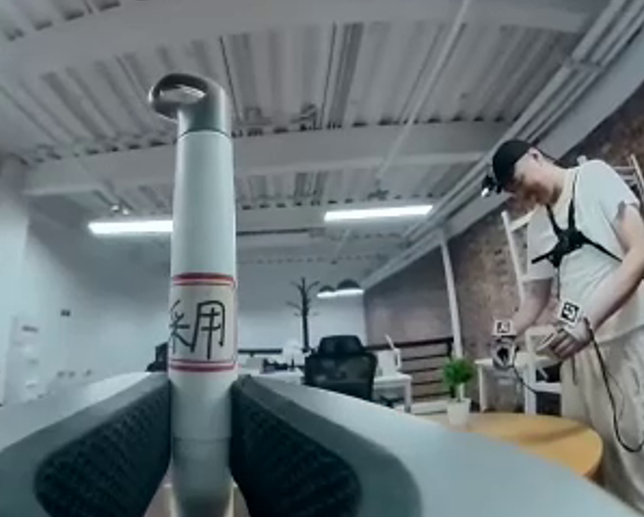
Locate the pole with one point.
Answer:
[199, 239]

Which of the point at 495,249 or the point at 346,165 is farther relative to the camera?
the point at 495,249

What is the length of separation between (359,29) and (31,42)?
2525mm

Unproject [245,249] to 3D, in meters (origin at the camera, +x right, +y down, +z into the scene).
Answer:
(-1.476, -0.152, 6.380)

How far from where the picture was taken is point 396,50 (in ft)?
8.259

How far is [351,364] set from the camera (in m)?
2.800

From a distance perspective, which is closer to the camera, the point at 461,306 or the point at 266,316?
the point at 461,306

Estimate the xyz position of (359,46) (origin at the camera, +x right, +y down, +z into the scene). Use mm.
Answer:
(401, -1649, 2404)

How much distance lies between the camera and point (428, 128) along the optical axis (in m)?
3.564

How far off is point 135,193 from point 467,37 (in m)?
4.542

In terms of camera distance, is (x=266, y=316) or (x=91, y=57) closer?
(x=91, y=57)

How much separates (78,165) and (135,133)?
981 millimetres

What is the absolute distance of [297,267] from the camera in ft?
23.293

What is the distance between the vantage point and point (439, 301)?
6.000m

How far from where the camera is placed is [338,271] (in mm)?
7238

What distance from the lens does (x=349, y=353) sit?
283.1 centimetres

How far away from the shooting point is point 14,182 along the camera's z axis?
2.838m

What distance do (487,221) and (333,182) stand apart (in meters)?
2.224
